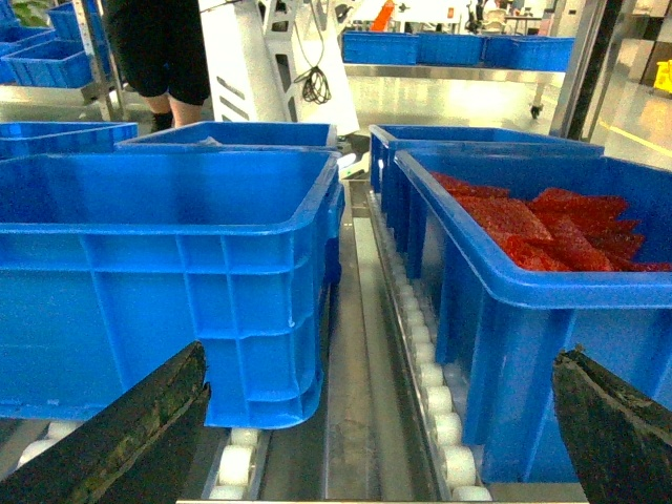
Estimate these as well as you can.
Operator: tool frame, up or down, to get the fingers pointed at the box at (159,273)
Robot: down
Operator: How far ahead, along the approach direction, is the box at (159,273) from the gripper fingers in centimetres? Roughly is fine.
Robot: 15 centimetres
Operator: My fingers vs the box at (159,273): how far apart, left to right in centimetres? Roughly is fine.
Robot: left by 13 centimetres
